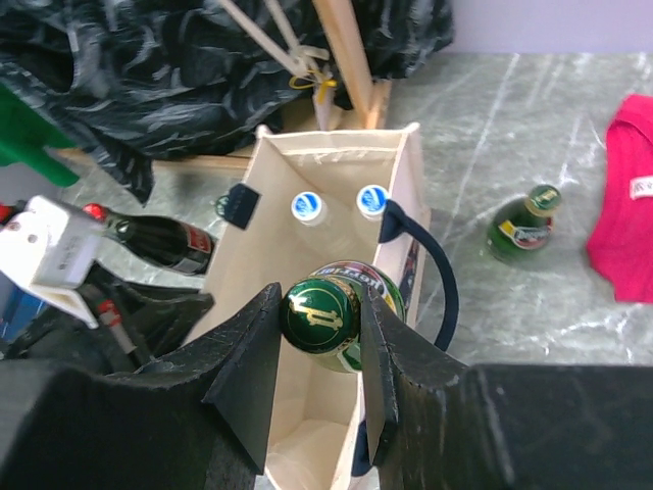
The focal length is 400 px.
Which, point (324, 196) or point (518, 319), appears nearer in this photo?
point (324, 196)

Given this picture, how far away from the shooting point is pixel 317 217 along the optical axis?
1.306 feet

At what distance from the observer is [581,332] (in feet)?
1.634

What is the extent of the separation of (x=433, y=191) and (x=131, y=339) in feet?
1.455

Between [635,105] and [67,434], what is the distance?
0.671 m

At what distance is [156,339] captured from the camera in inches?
12.18

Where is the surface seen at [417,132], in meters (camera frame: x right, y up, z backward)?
(0.070, 0.093, -0.337)

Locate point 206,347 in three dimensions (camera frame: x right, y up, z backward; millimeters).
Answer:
(-27, -22, -85)

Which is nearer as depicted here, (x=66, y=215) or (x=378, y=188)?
(x=66, y=215)

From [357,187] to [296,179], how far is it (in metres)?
0.067

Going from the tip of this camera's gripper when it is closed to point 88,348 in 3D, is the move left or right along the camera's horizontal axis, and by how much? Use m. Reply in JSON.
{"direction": "left", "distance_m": 0.152}

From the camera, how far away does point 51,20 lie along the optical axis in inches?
12.63

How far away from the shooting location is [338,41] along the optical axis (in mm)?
435

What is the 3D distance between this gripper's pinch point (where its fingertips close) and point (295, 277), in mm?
364

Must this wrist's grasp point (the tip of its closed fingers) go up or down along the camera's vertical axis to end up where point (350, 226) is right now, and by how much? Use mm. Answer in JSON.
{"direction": "up", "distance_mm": 37}

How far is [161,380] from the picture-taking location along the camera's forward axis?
0.108 ft

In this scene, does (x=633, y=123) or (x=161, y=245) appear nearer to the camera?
(x=161, y=245)

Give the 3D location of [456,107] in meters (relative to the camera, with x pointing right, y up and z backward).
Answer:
(0.184, 0.203, -0.601)

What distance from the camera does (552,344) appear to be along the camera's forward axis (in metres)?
0.503

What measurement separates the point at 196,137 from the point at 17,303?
48.6 centimetres

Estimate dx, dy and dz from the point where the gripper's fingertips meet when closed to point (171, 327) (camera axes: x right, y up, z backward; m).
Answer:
(-0.125, -0.049, -0.172)

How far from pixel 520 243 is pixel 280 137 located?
11.03 inches

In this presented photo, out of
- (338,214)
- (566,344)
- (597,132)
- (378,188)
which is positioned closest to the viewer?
(378,188)

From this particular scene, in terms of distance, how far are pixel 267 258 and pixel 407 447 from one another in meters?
0.418

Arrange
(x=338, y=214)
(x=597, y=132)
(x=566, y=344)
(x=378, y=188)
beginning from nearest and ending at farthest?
(x=378, y=188), (x=338, y=214), (x=566, y=344), (x=597, y=132)

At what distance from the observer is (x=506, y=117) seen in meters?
0.579

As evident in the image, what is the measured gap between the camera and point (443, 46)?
1.911 ft
